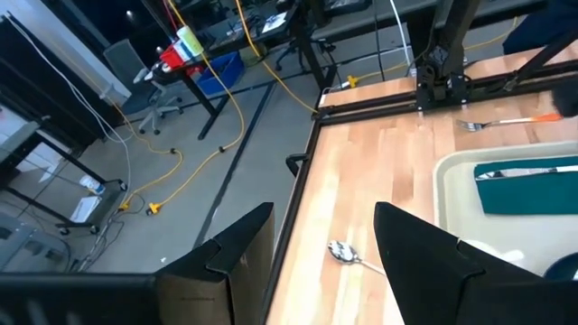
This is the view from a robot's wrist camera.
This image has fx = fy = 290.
**Question:** is the camera less than 0.15 metres away from pixel (x=427, y=253)
**Answer:** yes

**Question:** is the camera less than 9 metres away from pixel (x=57, y=97)
**Answer:** yes

**Question:** is the camera less than 8 metres away from pixel (x=169, y=137)
**Answer:** yes

**Question:** is the camera less than 1 metre away from pixel (x=6, y=244)
**Answer:** no

